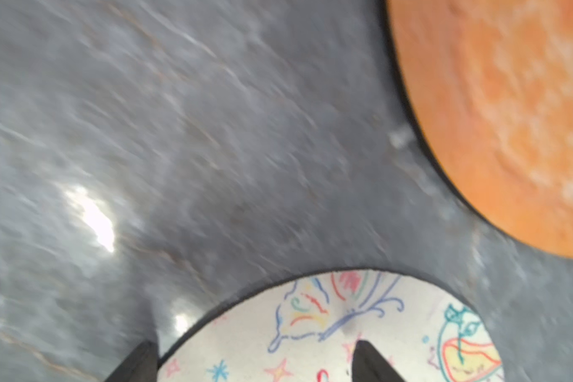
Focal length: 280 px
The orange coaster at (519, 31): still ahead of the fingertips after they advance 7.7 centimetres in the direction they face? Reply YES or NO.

NO

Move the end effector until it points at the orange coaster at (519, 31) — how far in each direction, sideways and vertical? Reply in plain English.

The offset is 8.4 centimetres to the right and 9.2 centimetres up.

